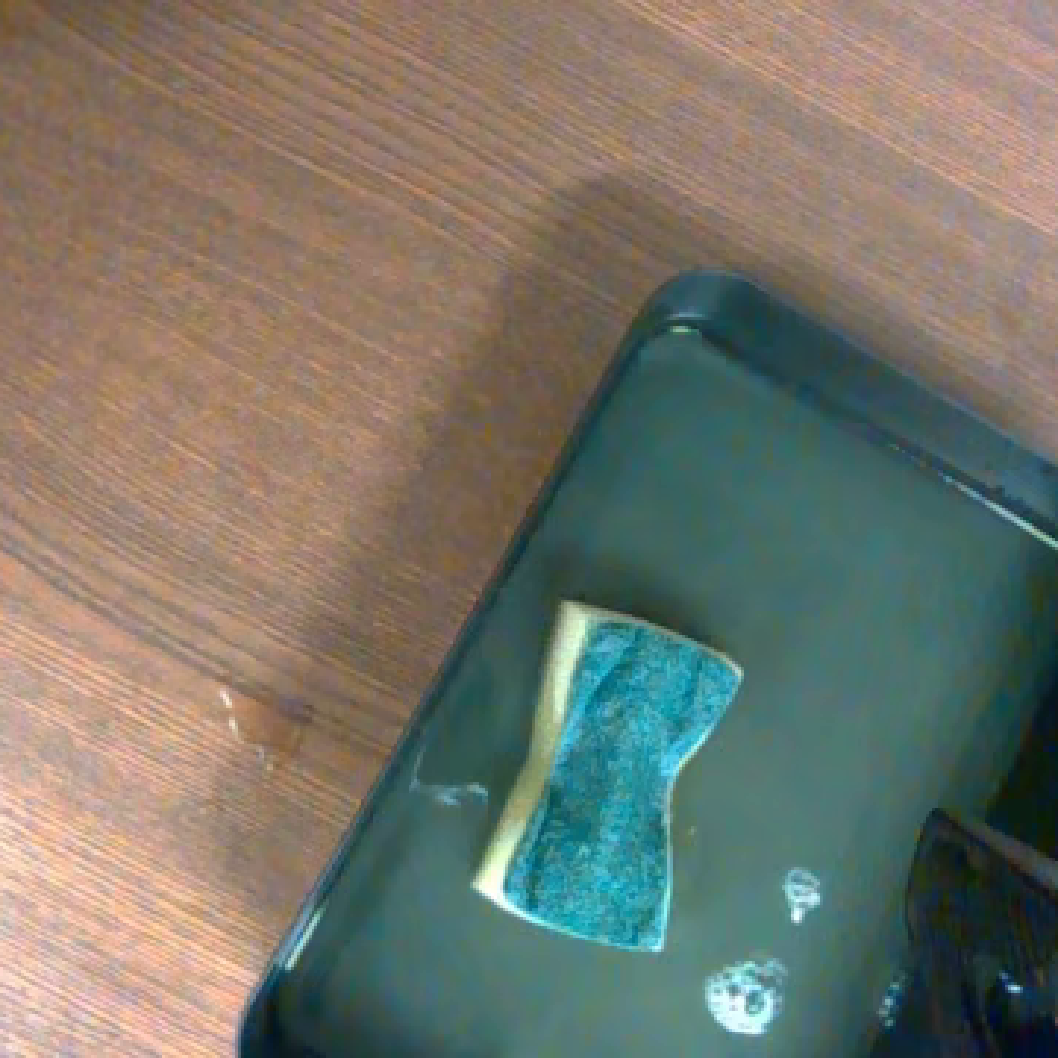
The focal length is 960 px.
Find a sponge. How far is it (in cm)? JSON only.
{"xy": [636, 686], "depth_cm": 27.8}
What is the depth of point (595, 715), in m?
0.279
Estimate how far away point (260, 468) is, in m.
0.307
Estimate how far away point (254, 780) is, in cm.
29.7
